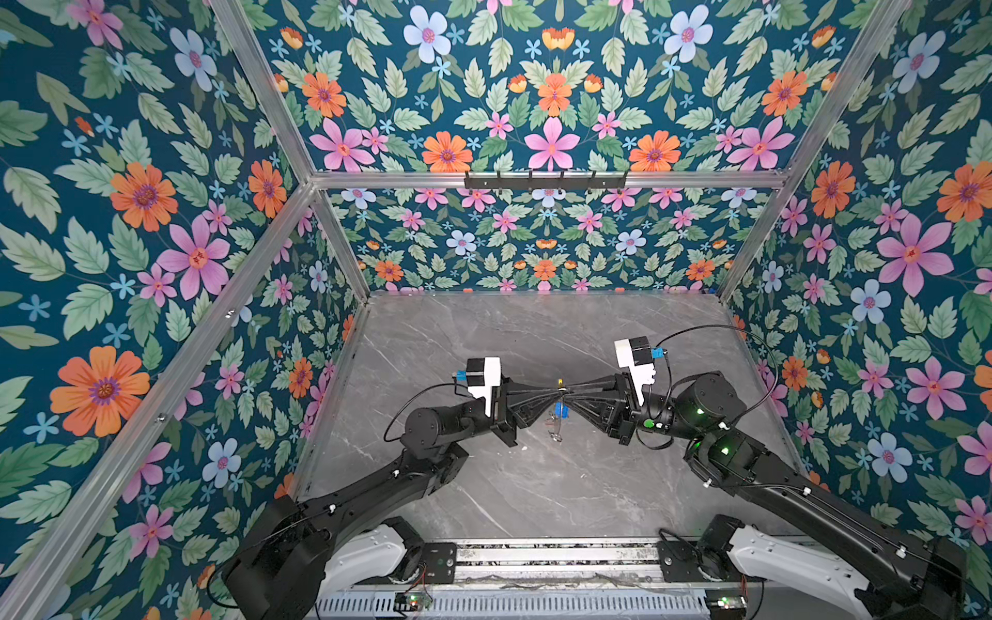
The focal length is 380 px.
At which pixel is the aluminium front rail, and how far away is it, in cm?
(587, 567), 76.0 cm
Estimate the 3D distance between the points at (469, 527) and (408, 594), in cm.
15.9
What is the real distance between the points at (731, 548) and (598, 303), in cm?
74.1
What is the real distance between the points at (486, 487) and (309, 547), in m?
0.481
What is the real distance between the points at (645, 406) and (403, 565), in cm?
49.3
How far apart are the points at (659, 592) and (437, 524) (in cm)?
45.9
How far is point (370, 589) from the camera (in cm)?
73.6
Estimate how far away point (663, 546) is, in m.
0.769
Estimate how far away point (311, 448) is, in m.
0.964
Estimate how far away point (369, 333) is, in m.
1.131
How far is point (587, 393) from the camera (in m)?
0.547
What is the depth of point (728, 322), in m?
1.224
